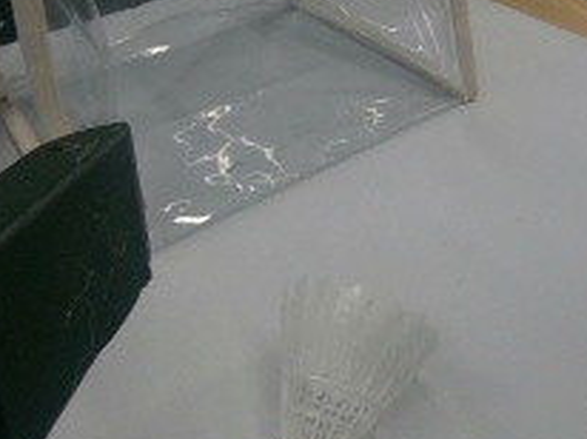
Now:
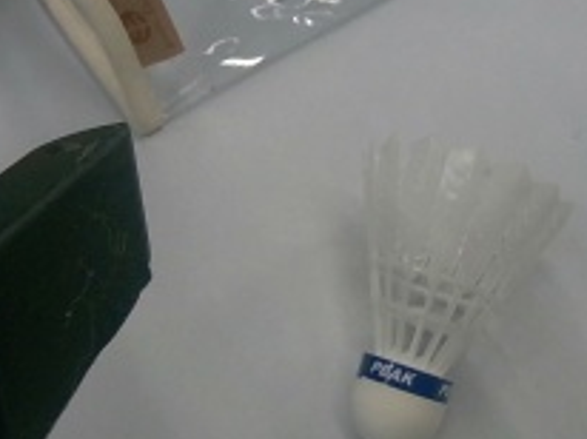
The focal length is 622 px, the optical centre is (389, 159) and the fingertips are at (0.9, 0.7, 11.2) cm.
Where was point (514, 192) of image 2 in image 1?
[389, 318]
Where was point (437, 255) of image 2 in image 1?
[331, 368]
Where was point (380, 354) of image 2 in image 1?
out of view
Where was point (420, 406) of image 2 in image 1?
out of view
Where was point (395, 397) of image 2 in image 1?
out of view
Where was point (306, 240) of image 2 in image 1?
[233, 366]
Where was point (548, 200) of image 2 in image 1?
[417, 326]
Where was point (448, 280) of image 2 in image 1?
[340, 388]
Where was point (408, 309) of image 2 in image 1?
[308, 412]
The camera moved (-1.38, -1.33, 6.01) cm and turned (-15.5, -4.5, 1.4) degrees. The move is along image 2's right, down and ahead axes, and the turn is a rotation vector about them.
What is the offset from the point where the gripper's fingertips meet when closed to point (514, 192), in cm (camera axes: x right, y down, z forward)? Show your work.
Same point in image 1: (389, 318)
Lens distortion: small
With the camera's turn undone = (389, 318) rotated by (15.5, 4.5, -1.4) degrees = (439, 146)
Disparity in x = 439 − 514 = -75 px
Pixels from centre = 439 − 389 = 50 px
Depth = (focal length × move right − pixels from centre × move ahead) ÷ disparity = (622 × (-1.38) − 50 × 6.01) ÷ (-75) = (-858.36 − 300.5) ÷ (-75) = -1158.86 ÷ (-75) = 15.5 cm
Right of the camera = (x − centre x) × depth ÷ focal length = (514 − 389) × 15.5 ÷ 622 = 3.1 cm
Down from the camera = (y − centre y) × depth ÷ focal length = (192 − 159) × 15.5 ÷ 622 = 0.8 cm
From the fingertips = (right, down, depth) − fingertips = (3.1, 0.8, 15.5) − (0.9, 0.7, 11.2) = (2.2, 0.1, 4.3) cm
Would closing now pinch that exact spot? no
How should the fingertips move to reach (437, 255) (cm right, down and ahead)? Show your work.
Same point in image 1: (331, 368)
Lens distortion: small
With the camera's turn undone = (331, 368) rotated by (15.5, 4.5, -1.4) degrees = (385, 193)
Disparity in y = 193 − 255 = -62 px
Pixels from centre = 193 − 159 = 34 px
Depth = (focal length × move down − pixels from centre × move ahead) ÷ disparity = (622 × (-1.33) − 34 × 6.01) ÷ (-62) = (-827.26 − 204.34) ÷ (-62) = -1031.6 ÷ (-62) = 16.6 cm
Right of the camera = (x − centre x) × depth ÷ focal length = (437 − 389) × 16.6 ÷ 622 = 1.3 cm
Down from the camera = (y − centre y) × depth ÷ focal length = (255 − 159) × 16.6 ÷ 622 = 2.6 cm
From the fingertips = (right, down, depth) − fingertips = (1.3, 2.6, 16.6) − (0.9, 0.7, 11.2) = (0.4, 1.9, 5.4) cm
Would closing now pinch that exact spot? no
